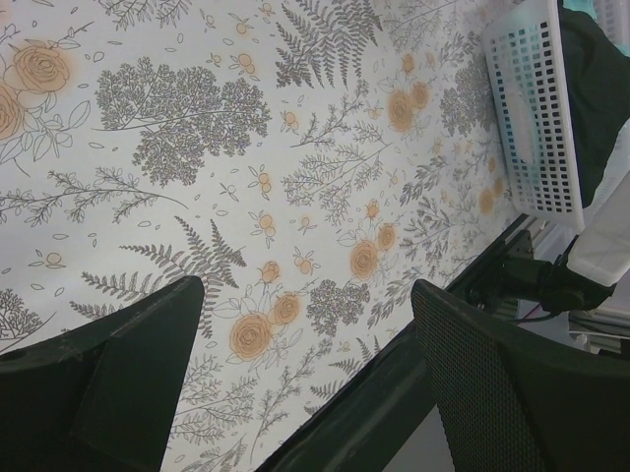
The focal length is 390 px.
Judging by depth only, is the point at (373, 425) nearer to the viewer than the point at (197, 250)?
Answer: No.
The point at (585, 363) vs the point at (164, 312), which is nearer the lens?
Answer: The point at (585, 363).
I'm checking: the point at (520, 287) further than 75 cm from the camera?
Answer: No.
How far back from the lens is the point at (448, 426)? Use centimeters. No need to be exact.
Answer: About 11 cm.
What's the camera depth reading for the point at (343, 398)? Use centimeters. No need to be exact.
Answer: About 40 cm.
Estimate the real-world distance between the point at (197, 250) and the point at (343, 398). Use centimeters. No need to be exact.
Answer: About 23 cm.
